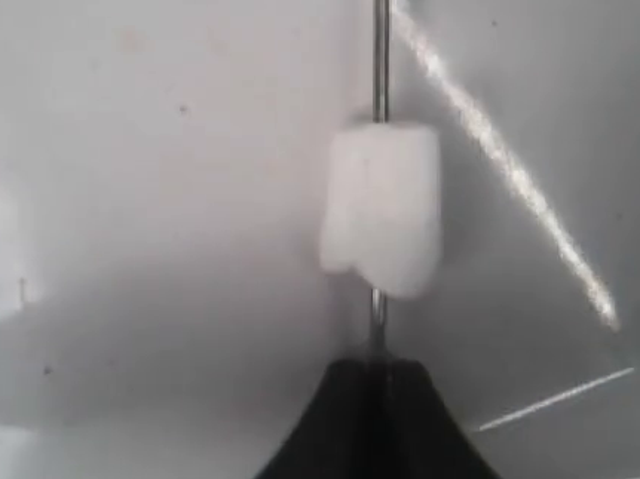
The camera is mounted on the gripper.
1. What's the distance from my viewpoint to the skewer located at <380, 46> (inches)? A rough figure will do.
4
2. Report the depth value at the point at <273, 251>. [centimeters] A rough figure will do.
12
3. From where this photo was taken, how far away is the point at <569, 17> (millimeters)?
116
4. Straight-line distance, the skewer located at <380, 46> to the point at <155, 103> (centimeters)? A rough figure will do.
3
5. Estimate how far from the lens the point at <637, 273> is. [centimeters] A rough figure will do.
13
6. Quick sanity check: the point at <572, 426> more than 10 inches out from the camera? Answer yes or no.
no
